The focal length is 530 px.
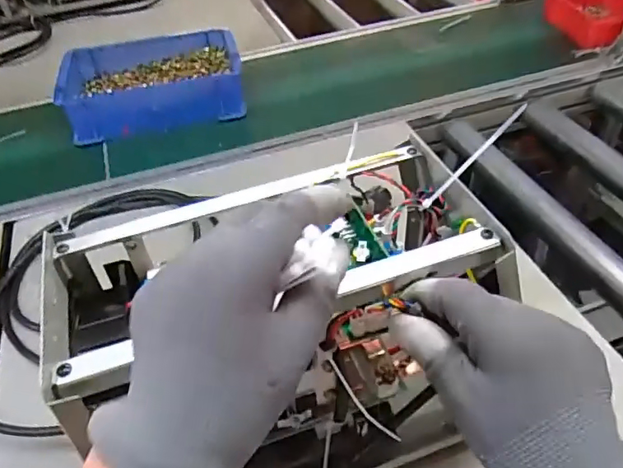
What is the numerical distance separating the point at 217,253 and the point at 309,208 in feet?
0.17

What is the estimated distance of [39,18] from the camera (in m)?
1.22

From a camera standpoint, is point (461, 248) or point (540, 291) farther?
point (540, 291)

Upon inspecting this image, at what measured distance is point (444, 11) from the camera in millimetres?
1179

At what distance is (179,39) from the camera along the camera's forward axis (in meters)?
0.97

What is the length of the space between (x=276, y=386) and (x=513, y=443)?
0.12 metres

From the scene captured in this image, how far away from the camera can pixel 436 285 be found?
11.58 inches

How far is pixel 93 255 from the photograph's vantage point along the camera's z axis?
38.1 cm

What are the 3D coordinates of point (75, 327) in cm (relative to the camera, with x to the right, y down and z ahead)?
(-15.0, 5.9, 33.6)

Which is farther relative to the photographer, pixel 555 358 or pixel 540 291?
pixel 540 291

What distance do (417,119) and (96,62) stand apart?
582 mm

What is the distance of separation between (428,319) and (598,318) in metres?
0.68

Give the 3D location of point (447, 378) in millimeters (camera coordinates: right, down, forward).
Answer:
(71, 76, 276)

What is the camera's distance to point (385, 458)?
0.44m

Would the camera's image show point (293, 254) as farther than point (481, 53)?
No

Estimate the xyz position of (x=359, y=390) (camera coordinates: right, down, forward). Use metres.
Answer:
(0.037, 0.119, 0.405)

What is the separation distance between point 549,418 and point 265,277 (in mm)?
145

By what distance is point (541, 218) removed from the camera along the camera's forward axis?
0.69 m

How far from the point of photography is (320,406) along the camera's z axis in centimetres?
38.0

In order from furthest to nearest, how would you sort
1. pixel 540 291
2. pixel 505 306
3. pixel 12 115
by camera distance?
pixel 12 115 > pixel 540 291 > pixel 505 306

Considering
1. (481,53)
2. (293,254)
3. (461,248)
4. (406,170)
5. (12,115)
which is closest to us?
(293,254)

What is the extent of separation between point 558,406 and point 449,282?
0.264ft

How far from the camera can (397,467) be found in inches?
17.28
